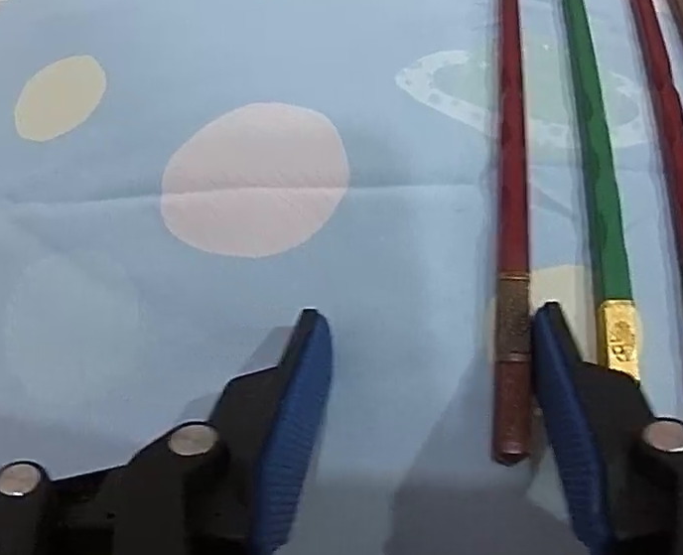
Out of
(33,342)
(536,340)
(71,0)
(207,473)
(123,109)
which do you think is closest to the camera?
(207,473)

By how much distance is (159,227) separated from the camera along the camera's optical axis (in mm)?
149

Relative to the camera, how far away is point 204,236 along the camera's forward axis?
5.75 inches

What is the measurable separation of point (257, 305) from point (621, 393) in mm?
80

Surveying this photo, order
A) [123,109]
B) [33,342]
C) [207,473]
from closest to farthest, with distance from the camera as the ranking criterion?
1. [207,473]
2. [33,342]
3. [123,109]

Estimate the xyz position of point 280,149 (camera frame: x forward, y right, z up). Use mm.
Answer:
(153, -16, 32)

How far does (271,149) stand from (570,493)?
0.108 metres

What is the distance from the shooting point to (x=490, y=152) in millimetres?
145

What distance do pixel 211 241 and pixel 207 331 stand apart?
0.89 inches

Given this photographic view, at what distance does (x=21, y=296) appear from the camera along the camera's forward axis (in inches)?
5.77

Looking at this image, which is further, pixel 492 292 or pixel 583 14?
pixel 583 14

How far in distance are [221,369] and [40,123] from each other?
0.103 metres

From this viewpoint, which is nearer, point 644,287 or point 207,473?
point 207,473

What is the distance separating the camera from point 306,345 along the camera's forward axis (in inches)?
4.41

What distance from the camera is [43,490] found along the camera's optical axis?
0.074 meters

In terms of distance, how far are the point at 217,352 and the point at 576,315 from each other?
7.8 centimetres

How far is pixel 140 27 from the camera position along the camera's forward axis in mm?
182

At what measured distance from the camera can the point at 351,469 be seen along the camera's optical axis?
0.119 meters

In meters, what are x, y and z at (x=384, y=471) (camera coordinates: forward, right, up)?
(0.118, 0.008, -0.039)

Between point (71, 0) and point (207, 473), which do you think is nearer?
point (207, 473)

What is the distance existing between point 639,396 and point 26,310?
14.1 centimetres

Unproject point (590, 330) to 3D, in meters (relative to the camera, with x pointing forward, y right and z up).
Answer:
(0.124, 0.053, -0.013)

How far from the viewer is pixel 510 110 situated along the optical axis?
0.485ft
